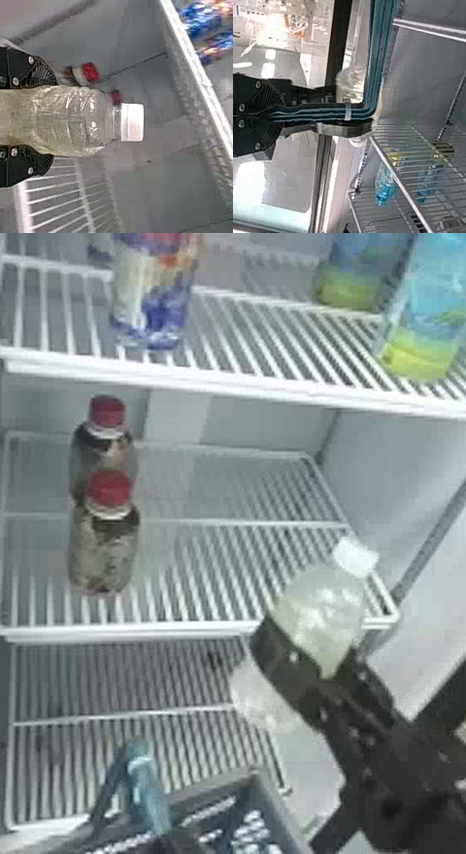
### What's the camera's distance to the bottle at <69, 118> in mm? Roughly is fine.
The range from the camera to the bottle at <69, 118> is 146 mm.

### So how far away from us is pixel <163, 163> in this picture in mm? Roughly is fine.
The distance between the lens and pixel <163, 163> is 583 mm.

### Which sits in front relative to the camera, pixel <125, 43> or pixel <142, 70>?
Measured from the camera, the closer of pixel <125, 43> and pixel <142, 70> is pixel <125, 43>.

### Report the depth value at pixel <121, 72>. Give it in mm. Roughly is fine.
Pixel <121, 72> appears at a camera distance of 680 mm.

### what depth is pixel <167, 156> at
Give it in mm. Roughly is fine.
The camera's distance to pixel <167, 156> comes out to 583 mm.

